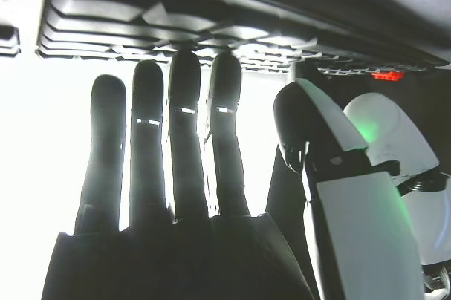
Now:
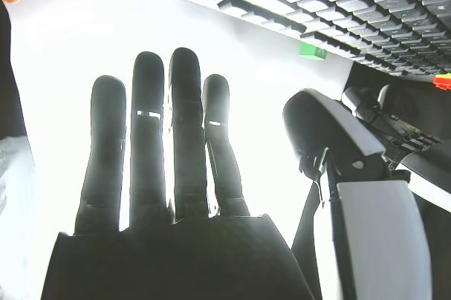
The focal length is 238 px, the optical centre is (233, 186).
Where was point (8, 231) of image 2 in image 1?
out of view
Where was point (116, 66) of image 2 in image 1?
[6, 111]
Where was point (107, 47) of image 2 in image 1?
out of view
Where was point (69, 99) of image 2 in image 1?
out of view
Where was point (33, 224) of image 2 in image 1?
out of view
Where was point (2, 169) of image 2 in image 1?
out of view
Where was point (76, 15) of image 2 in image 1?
out of view
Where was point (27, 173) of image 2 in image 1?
out of view
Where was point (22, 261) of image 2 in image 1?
out of view
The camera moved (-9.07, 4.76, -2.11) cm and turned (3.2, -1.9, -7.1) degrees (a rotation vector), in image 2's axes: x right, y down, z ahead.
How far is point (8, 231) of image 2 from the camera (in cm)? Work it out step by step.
Same point in image 1: out of view, so can't triangulate
Depth: about 34.8 cm
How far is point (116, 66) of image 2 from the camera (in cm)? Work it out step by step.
Same point in image 1: (6, 111)
Lens distortion: too large to triangulate
Depth: about 28.3 cm
